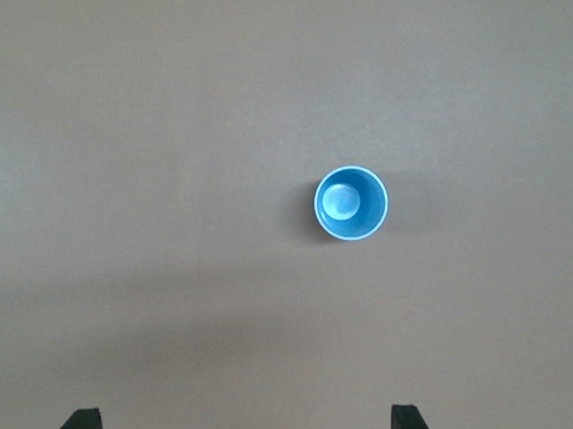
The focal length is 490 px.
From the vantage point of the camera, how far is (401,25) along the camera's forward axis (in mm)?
612

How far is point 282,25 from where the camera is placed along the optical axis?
2.017 ft

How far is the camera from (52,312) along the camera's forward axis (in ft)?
2.119

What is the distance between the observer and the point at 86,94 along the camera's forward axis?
0.626 m

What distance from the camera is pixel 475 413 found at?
0.641 m

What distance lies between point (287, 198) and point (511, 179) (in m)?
0.285

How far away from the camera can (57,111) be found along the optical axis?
62.8 centimetres

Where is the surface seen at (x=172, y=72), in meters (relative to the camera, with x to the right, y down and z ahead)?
(-0.144, -0.179, 0.621)

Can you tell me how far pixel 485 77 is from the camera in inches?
24.14

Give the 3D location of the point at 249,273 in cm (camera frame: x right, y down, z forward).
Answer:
(-4.9, 7.7, 63.7)

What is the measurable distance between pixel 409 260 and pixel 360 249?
0.065 m

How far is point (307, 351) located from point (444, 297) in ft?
0.634

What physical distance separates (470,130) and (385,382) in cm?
34.4

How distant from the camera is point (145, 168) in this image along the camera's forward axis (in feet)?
2.068

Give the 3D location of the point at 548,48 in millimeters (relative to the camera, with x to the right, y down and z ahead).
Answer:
(321, -203, 609)

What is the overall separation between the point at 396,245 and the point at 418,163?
10.7cm

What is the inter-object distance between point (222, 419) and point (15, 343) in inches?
11.85

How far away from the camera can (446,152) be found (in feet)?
2.036
